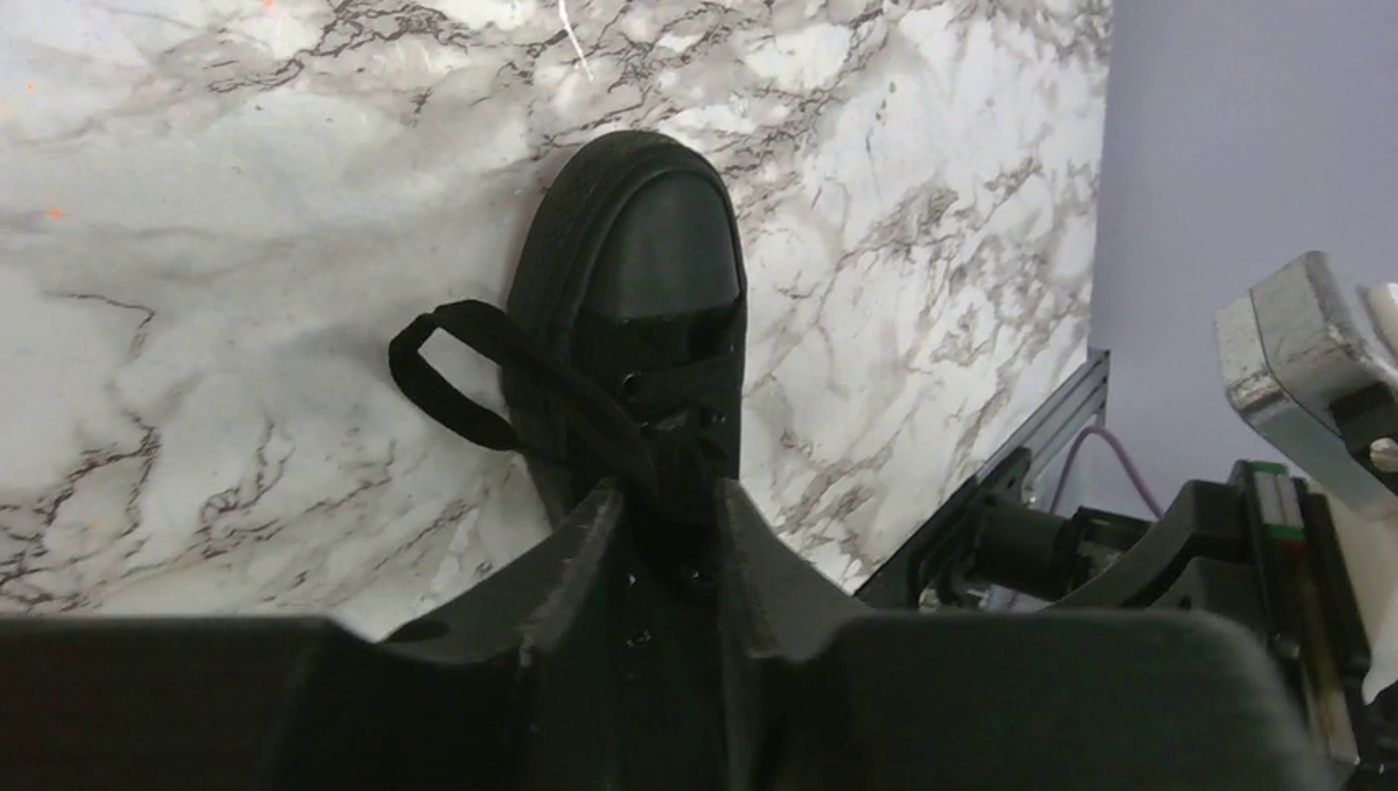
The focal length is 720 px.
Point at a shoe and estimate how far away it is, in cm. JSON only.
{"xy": [614, 345], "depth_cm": 19.7}
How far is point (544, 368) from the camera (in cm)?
18.6
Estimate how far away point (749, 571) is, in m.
0.094
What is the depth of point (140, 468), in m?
0.159
